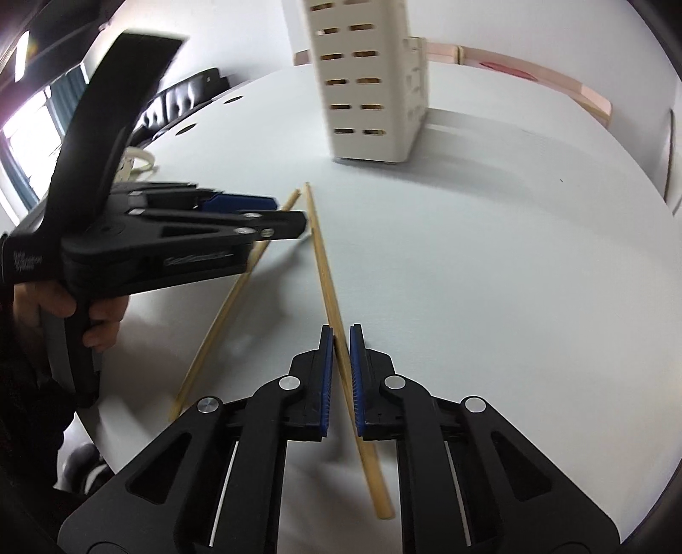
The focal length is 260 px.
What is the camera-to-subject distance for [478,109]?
0.311 m

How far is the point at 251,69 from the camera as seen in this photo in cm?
152.4

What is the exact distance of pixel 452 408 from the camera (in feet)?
0.232

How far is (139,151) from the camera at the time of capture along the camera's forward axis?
28.9 centimetres

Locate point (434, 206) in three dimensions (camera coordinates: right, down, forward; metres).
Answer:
(0.072, -0.048, 0.184)

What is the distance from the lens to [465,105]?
325mm

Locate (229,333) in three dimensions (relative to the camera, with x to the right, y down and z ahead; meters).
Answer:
(-0.064, 0.037, 0.140)

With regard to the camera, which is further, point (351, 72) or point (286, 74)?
point (286, 74)

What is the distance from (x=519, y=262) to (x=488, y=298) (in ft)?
0.135

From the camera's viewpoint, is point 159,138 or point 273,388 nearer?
point 273,388

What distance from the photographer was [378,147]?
205 mm

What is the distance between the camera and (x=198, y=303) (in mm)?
157

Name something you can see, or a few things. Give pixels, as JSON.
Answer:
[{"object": "pink bench", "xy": [554, 77]}]

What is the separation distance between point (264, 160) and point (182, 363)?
0.225m

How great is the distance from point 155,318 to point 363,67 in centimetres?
24.0

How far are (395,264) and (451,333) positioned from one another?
5.4 cm

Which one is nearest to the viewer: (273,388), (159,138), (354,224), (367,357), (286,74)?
(273,388)

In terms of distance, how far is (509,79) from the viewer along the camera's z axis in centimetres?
50.0
